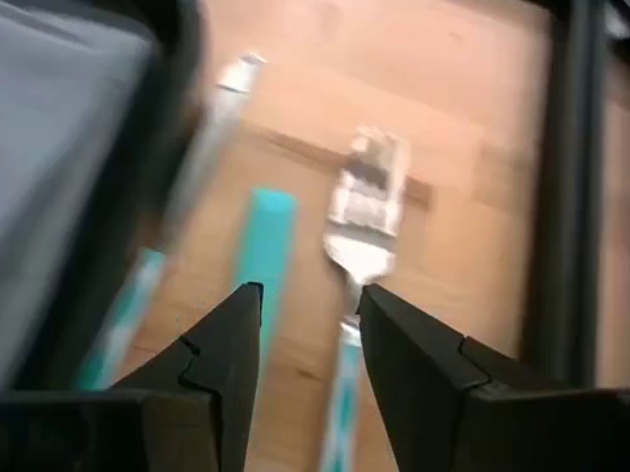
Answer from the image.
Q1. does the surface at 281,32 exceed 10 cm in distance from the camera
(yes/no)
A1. yes

